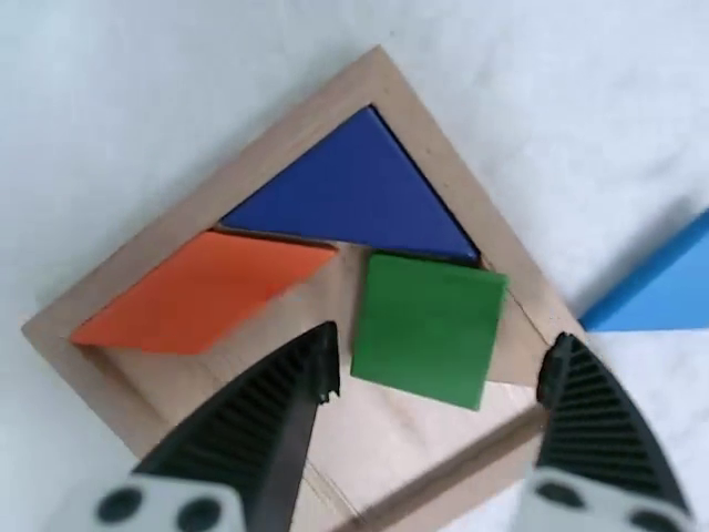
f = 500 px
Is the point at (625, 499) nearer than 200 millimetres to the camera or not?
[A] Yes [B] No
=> [A] Yes
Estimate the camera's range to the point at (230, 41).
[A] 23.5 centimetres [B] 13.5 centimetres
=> [B] 13.5 centimetres
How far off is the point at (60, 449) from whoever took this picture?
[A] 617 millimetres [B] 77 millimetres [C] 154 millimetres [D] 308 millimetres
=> [C] 154 millimetres
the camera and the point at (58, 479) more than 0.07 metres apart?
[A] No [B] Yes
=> [B] Yes
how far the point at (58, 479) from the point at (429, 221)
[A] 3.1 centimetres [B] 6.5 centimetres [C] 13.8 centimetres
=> [C] 13.8 centimetres
